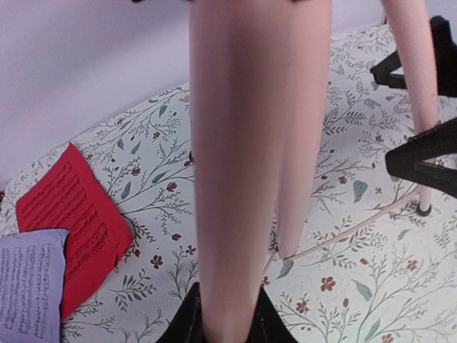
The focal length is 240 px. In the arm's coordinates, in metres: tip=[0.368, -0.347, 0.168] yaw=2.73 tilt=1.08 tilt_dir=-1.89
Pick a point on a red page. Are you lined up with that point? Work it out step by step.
Red page: at (68, 200)
Going straight down, the gripper lands at: (254, 308)
Gap right in the picture ≈ -0.306 m
Gap up in the picture ≈ 0.150 m
Picture right, in the arm's axes = (cos(yaw), sin(yaw)) = (cos(2.73), sin(2.73)) = (-0.916, 0.400)
Picture up, in the arm's axes = (-sin(yaw), cos(yaw)) = (-0.400, -0.916)
Move = gap right * picture right + gap up * picture up = -0.306 * (-0.916, 0.400) + 0.150 * (-0.400, -0.916) = (0.220, -0.260) m
Target = tip + move = (0.368, -0.347) + (0.220, -0.260) = (0.588, -0.607) m
Distance to move = sqrt(0.220^2 + (-0.260)^2) = 0.341 m
Lined up (within 0.02 m)? 0.341 >= 0.02, so no
